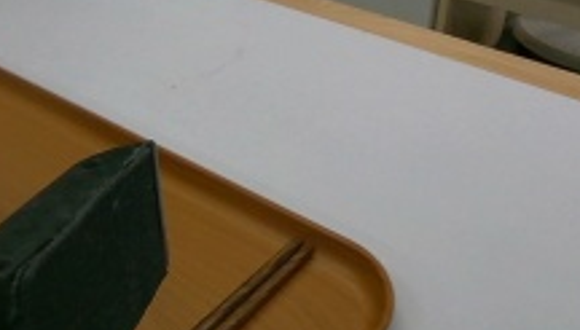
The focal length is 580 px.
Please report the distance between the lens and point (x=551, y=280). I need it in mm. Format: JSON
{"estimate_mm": 239}
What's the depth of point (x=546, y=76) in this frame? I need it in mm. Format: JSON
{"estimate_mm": 452}
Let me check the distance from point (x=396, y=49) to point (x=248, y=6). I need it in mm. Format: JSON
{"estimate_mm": 142}
